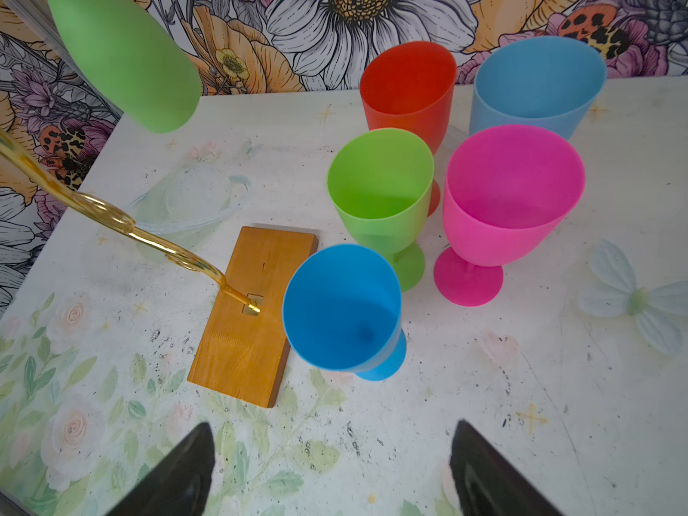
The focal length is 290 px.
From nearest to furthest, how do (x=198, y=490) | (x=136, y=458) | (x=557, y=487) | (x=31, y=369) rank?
(x=198, y=490) → (x=557, y=487) → (x=136, y=458) → (x=31, y=369)

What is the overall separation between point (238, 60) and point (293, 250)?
1.311 feet

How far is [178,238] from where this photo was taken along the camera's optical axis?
1.574ft

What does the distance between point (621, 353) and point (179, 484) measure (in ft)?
1.247

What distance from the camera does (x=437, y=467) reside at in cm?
28.0

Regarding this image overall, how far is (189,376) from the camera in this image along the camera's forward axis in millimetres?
354

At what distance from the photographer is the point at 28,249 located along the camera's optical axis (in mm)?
578

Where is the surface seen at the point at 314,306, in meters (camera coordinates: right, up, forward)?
(-0.024, -0.038, 0.235)

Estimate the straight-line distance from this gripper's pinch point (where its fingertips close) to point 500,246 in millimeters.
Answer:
172

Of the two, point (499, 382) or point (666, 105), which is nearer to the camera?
point (499, 382)

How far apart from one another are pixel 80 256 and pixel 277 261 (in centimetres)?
42.2

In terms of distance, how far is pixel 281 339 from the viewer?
1.135 ft

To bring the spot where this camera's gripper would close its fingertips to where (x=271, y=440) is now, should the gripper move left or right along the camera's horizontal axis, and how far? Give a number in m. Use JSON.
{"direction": "left", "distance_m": 0.080}

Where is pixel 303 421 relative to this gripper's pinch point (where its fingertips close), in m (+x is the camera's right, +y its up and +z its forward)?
(-0.042, -0.122, 0.232)

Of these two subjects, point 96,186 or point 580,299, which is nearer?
point 580,299

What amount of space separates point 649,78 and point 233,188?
593mm

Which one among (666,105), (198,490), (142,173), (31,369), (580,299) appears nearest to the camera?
(198,490)

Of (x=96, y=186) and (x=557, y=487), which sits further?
(x=96, y=186)

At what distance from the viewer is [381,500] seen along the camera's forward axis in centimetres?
27.9

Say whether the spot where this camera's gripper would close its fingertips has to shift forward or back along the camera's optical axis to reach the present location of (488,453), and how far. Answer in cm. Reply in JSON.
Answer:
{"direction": "back", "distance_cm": 1.7}

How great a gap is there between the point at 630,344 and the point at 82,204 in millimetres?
480

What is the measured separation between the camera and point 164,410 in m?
0.366

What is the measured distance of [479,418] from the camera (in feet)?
0.948

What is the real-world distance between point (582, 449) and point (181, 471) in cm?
34.2

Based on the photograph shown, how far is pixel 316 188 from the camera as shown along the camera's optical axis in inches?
17.79

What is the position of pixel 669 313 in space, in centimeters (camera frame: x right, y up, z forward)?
(31.5, -5.1, 29.1)

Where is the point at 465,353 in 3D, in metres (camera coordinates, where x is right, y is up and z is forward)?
(0.131, -0.098, 0.315)
